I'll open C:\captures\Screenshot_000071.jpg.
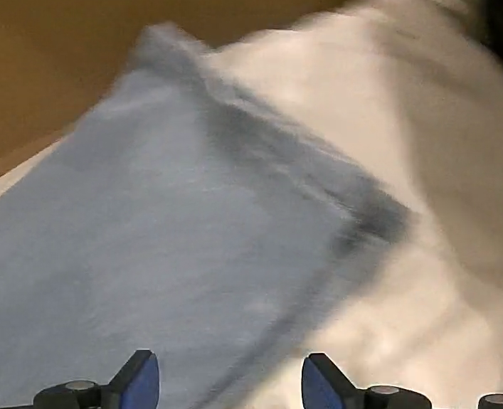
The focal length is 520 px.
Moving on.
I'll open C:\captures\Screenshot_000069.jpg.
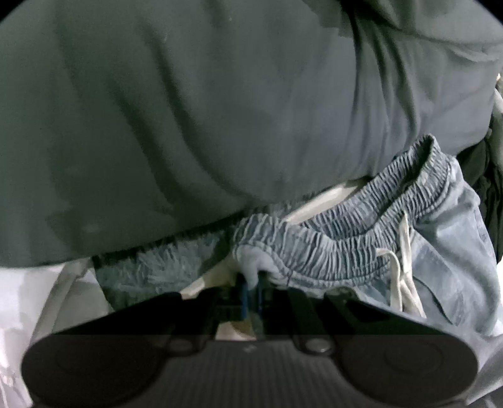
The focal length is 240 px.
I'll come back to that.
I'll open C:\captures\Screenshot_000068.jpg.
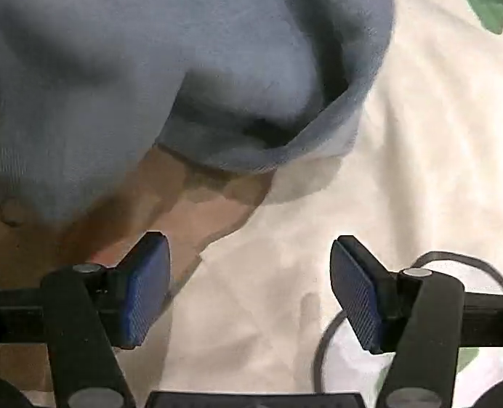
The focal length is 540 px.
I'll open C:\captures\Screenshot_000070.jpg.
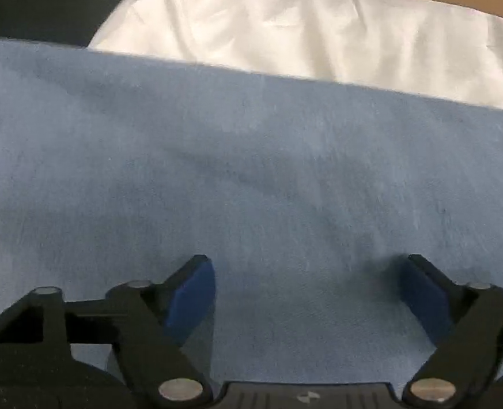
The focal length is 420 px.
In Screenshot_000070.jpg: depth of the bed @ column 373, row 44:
0.222 metres
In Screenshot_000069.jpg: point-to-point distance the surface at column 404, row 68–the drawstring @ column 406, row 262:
0.173 metres
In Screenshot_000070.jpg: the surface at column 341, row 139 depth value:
0.168 metres
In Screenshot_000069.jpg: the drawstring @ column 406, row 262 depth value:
0.181 metres
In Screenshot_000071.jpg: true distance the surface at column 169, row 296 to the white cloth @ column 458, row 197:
0.142 metres
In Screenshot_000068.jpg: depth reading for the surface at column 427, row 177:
0.246 metres
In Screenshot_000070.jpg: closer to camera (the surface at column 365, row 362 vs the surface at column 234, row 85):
The surface at column 365, row 362
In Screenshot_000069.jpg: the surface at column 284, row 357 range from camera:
0.052 metres
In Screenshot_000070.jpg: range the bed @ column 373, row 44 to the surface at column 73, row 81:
0.160 metres
